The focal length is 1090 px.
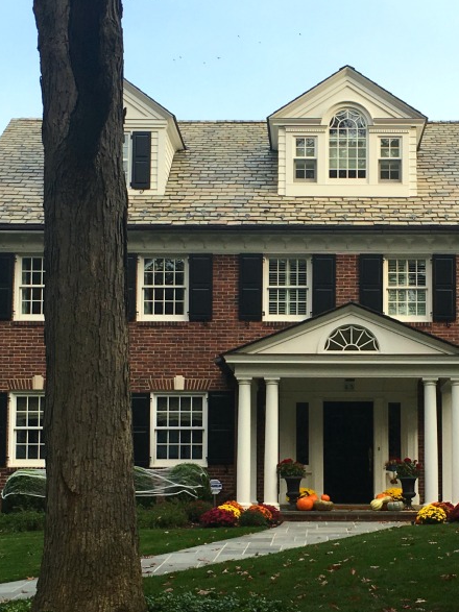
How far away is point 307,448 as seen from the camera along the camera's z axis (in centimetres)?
2297

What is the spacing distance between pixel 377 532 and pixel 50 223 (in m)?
8.30

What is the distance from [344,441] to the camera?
22.8 metres

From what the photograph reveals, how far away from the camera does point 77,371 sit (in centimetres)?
866

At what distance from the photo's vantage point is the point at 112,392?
869 cm

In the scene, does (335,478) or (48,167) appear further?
(335,478)

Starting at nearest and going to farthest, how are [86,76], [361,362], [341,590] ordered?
1. [86,76]
2. [341,590]
3. [361,362]

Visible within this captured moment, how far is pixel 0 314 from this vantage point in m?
22.7

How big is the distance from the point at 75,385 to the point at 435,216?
15.4 meters

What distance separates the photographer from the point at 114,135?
905cm

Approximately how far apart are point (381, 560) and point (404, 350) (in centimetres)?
919

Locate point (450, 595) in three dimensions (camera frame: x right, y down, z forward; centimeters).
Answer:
(204, 268, 982)

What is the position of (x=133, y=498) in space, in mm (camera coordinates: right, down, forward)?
(-771, 1547, 8716)

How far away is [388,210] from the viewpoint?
23022 mm

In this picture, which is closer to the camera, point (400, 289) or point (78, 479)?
point (78, 479)

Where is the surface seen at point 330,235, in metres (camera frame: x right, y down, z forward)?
(2.10, -1.46, 22.73)

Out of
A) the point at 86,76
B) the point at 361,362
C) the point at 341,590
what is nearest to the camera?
the point at 86,76

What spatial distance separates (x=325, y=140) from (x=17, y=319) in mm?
7593

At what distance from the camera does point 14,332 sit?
2262 centimetres

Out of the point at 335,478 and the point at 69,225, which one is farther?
the point at 335,478

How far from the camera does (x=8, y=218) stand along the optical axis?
22.8 metres

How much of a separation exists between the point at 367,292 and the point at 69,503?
14.8 meters

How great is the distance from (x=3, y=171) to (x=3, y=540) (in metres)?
10.3
